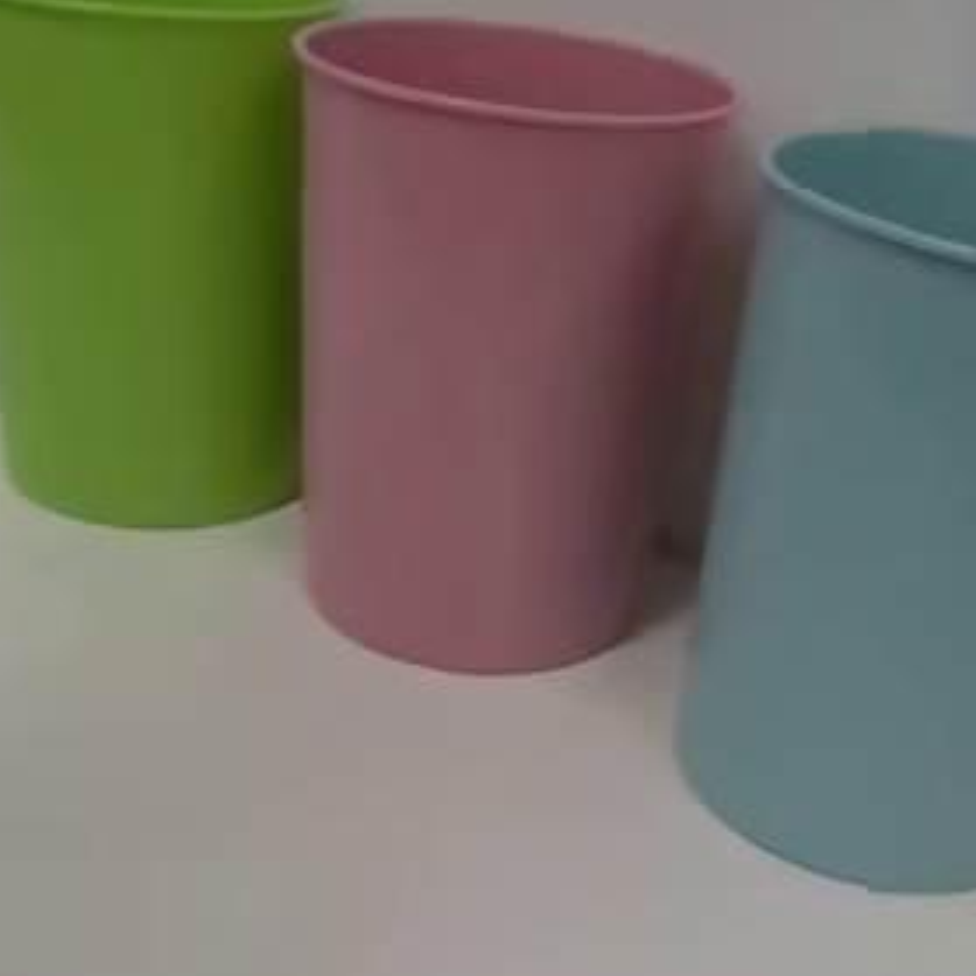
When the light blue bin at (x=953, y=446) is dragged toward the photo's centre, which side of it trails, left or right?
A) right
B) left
A)
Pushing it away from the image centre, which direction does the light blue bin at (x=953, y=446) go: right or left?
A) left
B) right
B)
